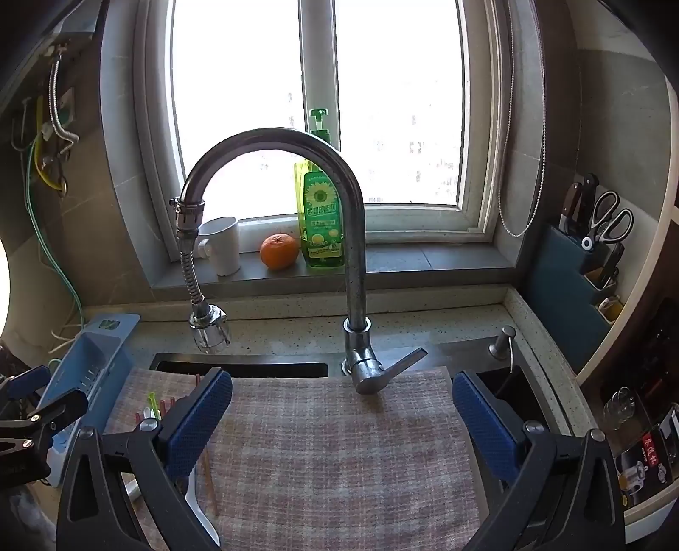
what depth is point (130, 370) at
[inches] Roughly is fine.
Point (130, 370) sits 14 inches from the camera.
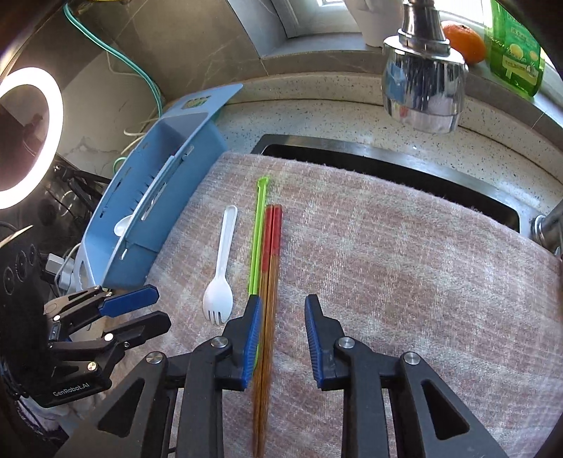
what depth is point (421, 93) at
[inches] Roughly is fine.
Point (421, 93) sits 3 inches from the camera.
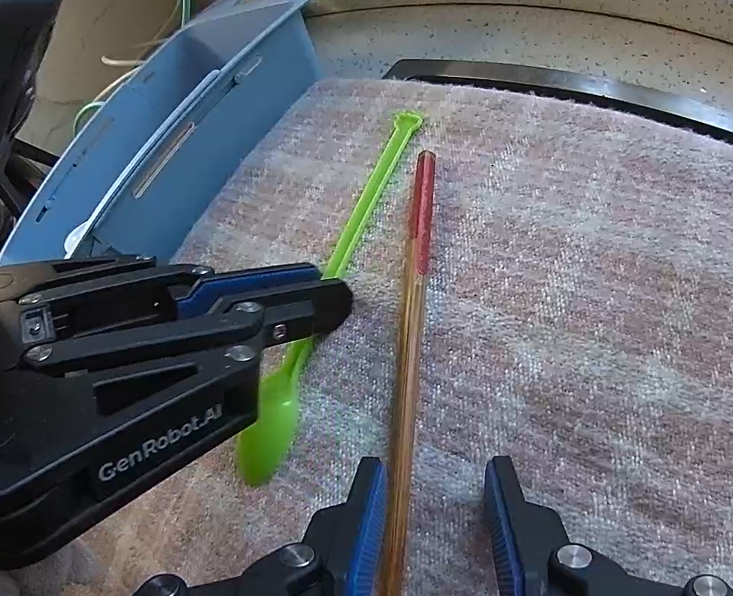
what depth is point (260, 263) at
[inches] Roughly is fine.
Point (260, 263) sits 8 inches from the camera.
